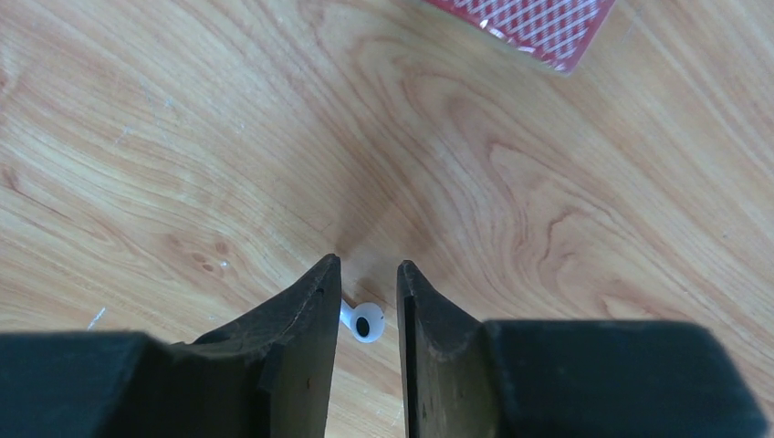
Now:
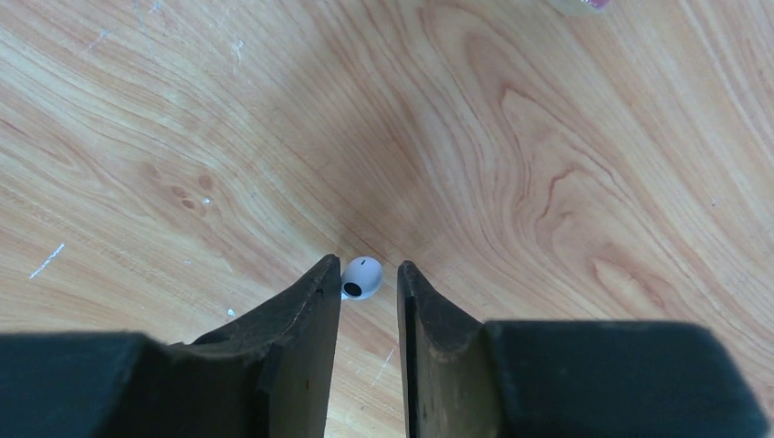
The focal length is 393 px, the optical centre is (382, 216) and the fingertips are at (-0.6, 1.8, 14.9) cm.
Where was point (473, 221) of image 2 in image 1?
[474, 267]
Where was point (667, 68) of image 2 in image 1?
[654, 110]
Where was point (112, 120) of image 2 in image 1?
[138, 201]
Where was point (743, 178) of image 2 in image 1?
[754, 208]
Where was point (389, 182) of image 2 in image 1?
[388, 236]
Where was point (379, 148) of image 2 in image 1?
[376, 207]
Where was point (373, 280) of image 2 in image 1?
[379, 322]
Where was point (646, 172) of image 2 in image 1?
[647, 210]
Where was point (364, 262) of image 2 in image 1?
[370, 307]
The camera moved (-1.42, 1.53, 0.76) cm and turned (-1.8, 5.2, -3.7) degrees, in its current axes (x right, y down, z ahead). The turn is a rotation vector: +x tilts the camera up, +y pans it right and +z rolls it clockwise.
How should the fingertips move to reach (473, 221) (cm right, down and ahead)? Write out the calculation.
Match in image 1: (474, 267)
Lens distortion: small
With the camera's turn undone = (474, 267) rotated by (1.8, -5.2, 3.7) degrees = (434, 258)
Parallax in x = 434 - 473 = -39 px
Pixels from centre = 434 - 382 = 52 px
Depth = (focal length × move right - pixels from centre × move ahead) / parallax = (393 × (-1.42) - 52 × 0.76) / (-39) = (-558.06 - 39.52) / (-39) = -597.58 / (-39) = 15.3 cm
Right of the camera = (x - centre x) × depth / focal length = (473 - 382) × 15.3 / 393 = 3.5 cm
Down from the camera = (y - centre y) × depth / focal length = (221 - 216) × 15.3 / 393 = 0.2 cm
Offset = (right, down, depth) - fingertips = (3.5, 0.2, 15.3) - (-0.6, 1.8, 14.9) = (4.1, -1.6, 0.4) cm
Between the fingers? maybe
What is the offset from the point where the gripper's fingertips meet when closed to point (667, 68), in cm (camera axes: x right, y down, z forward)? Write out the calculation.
Match in image 1: (654, 110)
Lens distortion: small
With the camera's turn undone = (654, 110) rotated by (1.8, -5.2, 3.7) degrees = (612, 119)
Parallax in x = 612 - 667 = -55 px
Pixels from centre = 612 - 382 = 230 px
Depth = (focal length × move right - pixels from centre × move ahead) / parallax = (393 × (-1.42) - 230 × 0.76) / (-55) = (-558.06 - 174.8) / (-55) = -732.86 / (-55) = 13.3 cm
Right of the camera ≈ 9.8 cm
Down from the camera ≈ -5.1 cm
Offset = (right, down, depth) - fingertips = (9.8, -5.1, 13.3) - (-0.6, 1.8, 14.9) = (10.4, -6.9, -1.6) cm
Between the fingers? no
